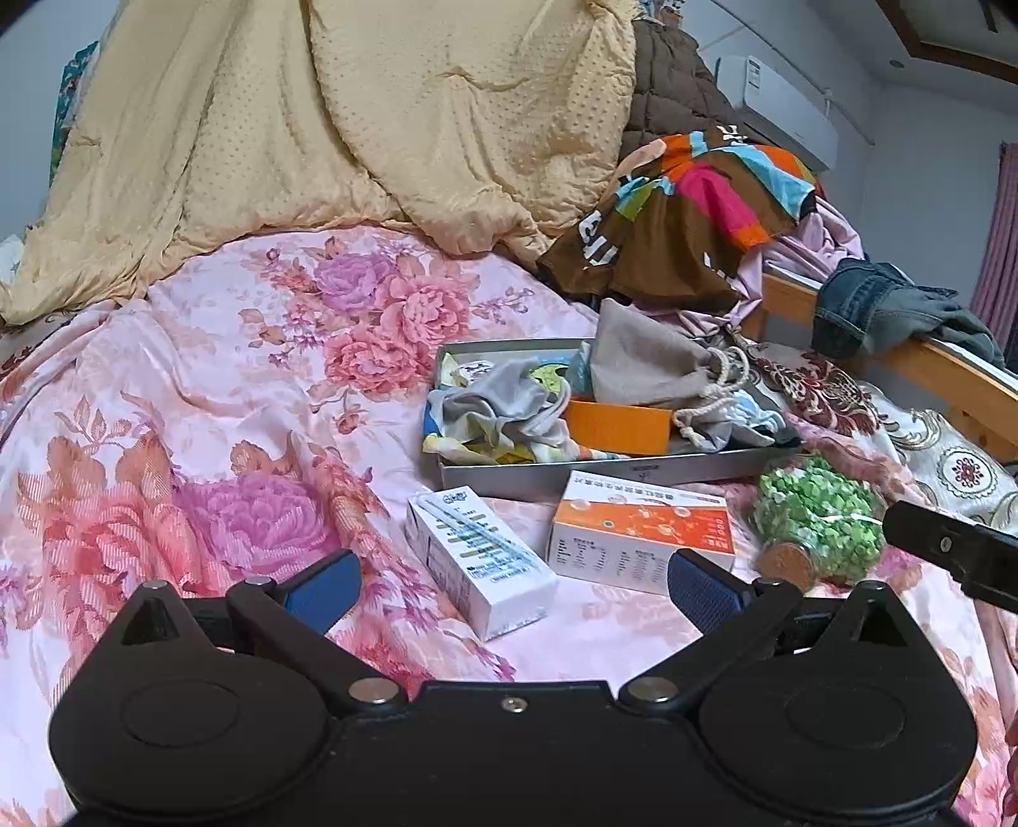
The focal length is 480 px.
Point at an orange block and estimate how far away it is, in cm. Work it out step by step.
Position in the image: (618, 428)
Endpoints: (566, 423), (670, 434)
Size in the image = √((670 − 566)² + (434 − 423)²) = 105 px
Physical size ≈ 8.9 cm
Distance = focal length × physical size ÷ size in the image = 480 × 8.9 ÷ 105 = 40.7 cm
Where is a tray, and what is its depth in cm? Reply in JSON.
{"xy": [611, 468], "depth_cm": 38.2}
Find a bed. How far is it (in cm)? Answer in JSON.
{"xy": [191, 458], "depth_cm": 31.5}
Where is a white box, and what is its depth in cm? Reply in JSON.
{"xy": [478, 560], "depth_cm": 28.6}
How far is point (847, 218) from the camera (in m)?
2.08
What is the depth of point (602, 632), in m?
0.28
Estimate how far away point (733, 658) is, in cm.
6.5
